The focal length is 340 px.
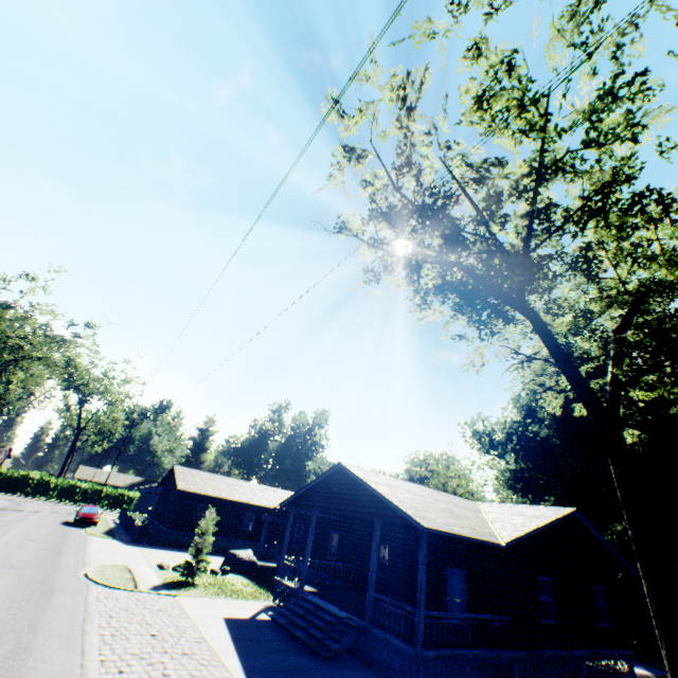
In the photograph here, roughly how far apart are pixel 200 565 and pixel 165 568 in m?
3.30

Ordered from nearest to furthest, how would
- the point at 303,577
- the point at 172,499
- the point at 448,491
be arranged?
the point at 303,577 → the point at 172,499 → the point at 448,491

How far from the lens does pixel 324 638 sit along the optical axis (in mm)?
12219

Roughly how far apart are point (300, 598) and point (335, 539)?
1672 cm

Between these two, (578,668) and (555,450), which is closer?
(578,668)

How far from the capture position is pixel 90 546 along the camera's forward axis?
2255cm

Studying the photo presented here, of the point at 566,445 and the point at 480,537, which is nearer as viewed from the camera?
the point at 480,537

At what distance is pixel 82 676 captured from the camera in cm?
780

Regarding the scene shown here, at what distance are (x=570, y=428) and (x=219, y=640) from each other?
29740mm

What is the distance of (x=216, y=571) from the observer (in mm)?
21484

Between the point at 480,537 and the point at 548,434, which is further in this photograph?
the point at 548,434

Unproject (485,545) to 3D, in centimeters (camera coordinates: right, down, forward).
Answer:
(644, 905, 1489)

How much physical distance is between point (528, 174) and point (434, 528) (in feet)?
35.7

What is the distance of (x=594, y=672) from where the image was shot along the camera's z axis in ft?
53.4

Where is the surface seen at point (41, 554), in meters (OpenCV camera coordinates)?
(-15.79, 11.46, 18.02)

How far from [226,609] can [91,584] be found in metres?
5.89

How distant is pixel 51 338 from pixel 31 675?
132 ft

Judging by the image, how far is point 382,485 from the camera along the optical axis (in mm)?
15000

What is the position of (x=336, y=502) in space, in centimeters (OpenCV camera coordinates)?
(-13, 798, 1653)

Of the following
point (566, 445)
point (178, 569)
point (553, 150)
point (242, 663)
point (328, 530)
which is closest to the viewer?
point (553, 150)

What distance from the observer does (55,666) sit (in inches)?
314

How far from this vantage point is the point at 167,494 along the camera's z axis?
36969 mm

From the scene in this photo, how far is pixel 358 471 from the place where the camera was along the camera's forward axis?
1591cm
